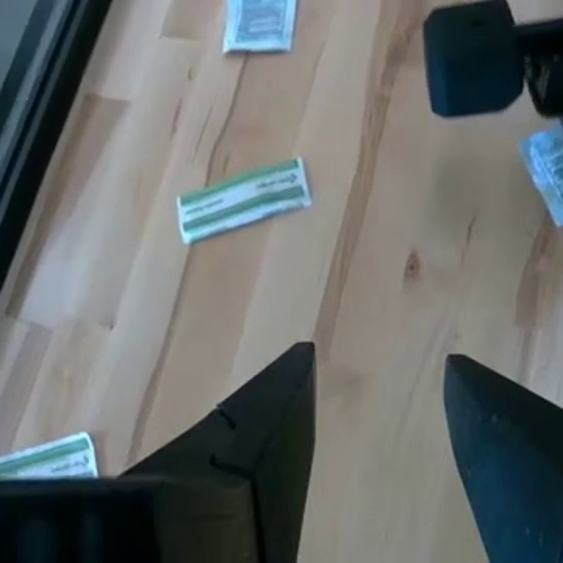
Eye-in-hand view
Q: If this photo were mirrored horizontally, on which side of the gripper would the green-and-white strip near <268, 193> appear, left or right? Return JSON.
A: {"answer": "right"}
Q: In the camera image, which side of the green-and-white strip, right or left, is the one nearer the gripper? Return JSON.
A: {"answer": "right"}
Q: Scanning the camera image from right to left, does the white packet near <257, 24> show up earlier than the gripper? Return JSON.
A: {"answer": "no"}
